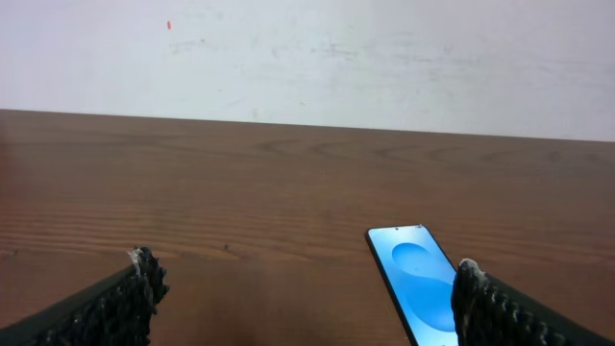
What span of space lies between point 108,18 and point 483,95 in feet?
2.25

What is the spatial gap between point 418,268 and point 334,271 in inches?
3.28

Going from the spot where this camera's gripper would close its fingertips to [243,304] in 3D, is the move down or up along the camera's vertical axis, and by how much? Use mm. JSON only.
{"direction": "down", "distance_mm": 81}

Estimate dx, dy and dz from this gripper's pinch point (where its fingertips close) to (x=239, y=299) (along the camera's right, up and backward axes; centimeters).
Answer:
(-6.1, -7.8, -18.1)

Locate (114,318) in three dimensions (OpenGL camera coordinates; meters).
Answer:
(-0.049, -0.036, -0.077)

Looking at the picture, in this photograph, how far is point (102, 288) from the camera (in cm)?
7.4

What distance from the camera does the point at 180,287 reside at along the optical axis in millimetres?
281

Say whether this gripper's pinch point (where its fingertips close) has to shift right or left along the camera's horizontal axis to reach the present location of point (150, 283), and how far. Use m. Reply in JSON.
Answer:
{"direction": "left", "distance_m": 0.047}

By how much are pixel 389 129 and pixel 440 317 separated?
42.4cm

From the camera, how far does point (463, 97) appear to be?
604 mm

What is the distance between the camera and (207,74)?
0.56 meters

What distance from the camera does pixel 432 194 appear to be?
17.29 inches

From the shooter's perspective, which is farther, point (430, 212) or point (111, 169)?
point (111, 169)

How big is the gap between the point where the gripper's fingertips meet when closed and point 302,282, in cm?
21.4

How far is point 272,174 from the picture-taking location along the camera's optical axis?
452 millimetres

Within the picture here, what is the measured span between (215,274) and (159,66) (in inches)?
16.43

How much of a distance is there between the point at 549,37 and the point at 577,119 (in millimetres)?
202

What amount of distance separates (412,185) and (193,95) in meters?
0.42

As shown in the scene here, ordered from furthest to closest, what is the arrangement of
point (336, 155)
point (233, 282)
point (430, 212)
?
point (336, 155), point (430, 212), point (233, 282)

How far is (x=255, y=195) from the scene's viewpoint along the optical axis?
1.333 ft

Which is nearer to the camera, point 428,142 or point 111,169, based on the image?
point 111,169

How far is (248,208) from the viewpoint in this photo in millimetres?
384

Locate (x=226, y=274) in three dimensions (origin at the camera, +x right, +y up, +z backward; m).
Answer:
(-0.080, -0.097, -0.297)

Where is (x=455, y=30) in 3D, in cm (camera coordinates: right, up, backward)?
(25.3, 25.0, -54.2)

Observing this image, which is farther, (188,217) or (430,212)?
(430,212)

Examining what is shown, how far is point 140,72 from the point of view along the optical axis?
550mm

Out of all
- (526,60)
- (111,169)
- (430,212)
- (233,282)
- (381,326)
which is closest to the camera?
(381,326)
